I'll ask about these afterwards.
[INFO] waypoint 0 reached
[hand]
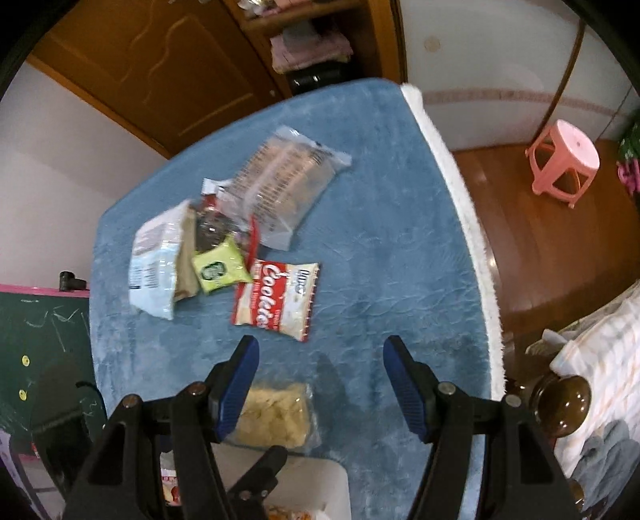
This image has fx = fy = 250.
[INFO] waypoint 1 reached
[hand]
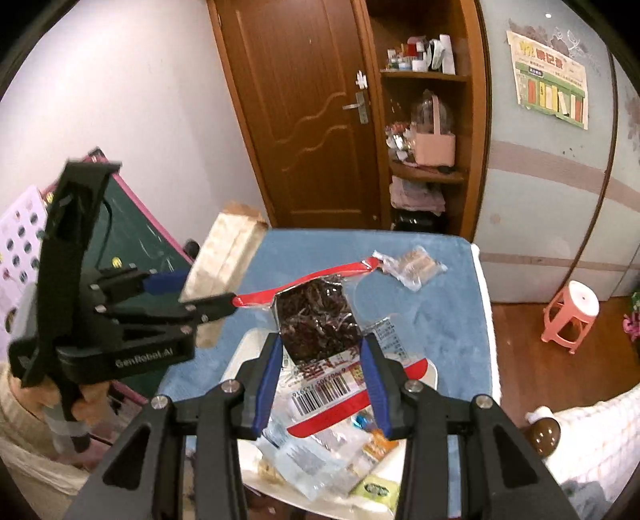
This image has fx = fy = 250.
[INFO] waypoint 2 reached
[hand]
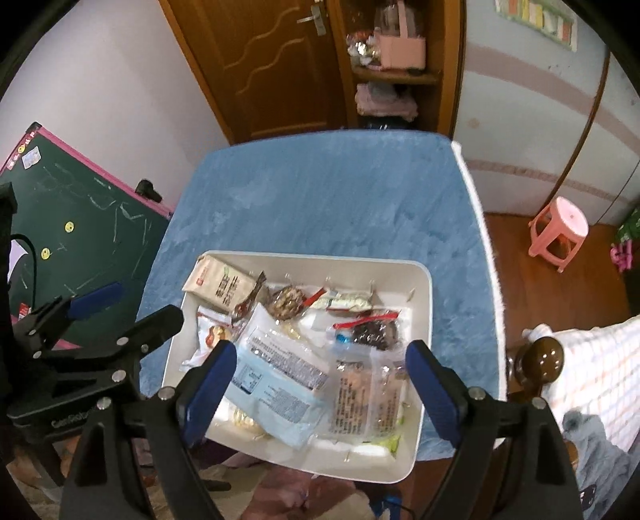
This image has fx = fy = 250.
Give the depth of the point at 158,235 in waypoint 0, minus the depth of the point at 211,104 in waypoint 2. -37.2 in
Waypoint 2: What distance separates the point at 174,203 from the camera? About 41.9 in
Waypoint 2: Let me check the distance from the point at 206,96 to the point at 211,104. About 2.9 in
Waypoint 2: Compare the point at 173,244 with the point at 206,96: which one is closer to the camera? The point at 173,244
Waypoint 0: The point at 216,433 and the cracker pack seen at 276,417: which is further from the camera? The cracker pack seen at 276,417
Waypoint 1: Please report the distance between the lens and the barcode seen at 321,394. About 4.4 in
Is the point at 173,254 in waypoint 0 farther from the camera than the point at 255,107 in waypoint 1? Nope
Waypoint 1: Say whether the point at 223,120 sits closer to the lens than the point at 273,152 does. Yep
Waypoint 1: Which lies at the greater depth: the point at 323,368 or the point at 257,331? The point at 257,331
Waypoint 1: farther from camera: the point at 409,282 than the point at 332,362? Yep
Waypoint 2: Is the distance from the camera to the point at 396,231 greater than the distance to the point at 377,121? Nope
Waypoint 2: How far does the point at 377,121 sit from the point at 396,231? About 34.5 in
